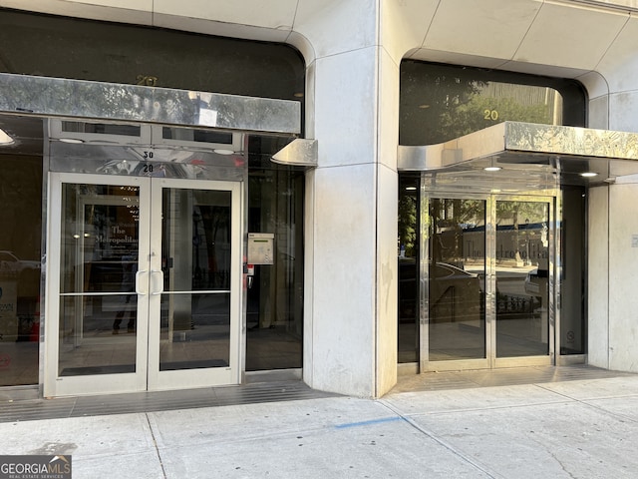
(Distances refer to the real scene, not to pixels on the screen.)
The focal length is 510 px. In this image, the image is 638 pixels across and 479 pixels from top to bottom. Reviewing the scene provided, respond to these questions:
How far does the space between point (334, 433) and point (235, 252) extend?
2.47 meters

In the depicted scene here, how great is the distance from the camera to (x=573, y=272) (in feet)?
24.8

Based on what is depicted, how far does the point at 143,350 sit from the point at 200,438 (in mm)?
1704

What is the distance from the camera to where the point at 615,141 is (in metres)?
5.30

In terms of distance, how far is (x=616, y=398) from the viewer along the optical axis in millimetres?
5793

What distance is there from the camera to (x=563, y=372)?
22.8 ft

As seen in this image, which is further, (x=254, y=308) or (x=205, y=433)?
(x=254, y=308)

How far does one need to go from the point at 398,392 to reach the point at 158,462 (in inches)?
114

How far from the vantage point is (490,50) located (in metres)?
6.72

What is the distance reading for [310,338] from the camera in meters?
6.00

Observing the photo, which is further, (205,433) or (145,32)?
(145,32)

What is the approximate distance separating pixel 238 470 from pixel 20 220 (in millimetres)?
3768

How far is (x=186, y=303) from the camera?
6.02 metres

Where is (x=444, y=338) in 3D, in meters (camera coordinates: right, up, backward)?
(1.70, -1.35, -6.98)

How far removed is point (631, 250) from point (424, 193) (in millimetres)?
2987

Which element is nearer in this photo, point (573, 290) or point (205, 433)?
point (205, 433)

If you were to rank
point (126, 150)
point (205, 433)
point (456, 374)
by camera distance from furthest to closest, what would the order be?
point (456, 374)
point (126, 150)
point (205, 433)

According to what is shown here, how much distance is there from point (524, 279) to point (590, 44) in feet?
10.9

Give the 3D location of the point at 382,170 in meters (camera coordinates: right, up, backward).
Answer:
(0.70, 0.77, -5.66)

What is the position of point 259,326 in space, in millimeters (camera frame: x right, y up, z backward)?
(-724, -1065, -6254)

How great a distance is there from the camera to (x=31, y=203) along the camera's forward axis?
5.61 meters

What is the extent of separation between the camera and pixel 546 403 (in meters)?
5.56

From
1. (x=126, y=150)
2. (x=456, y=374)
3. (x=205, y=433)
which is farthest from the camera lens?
(x=456, y=374)
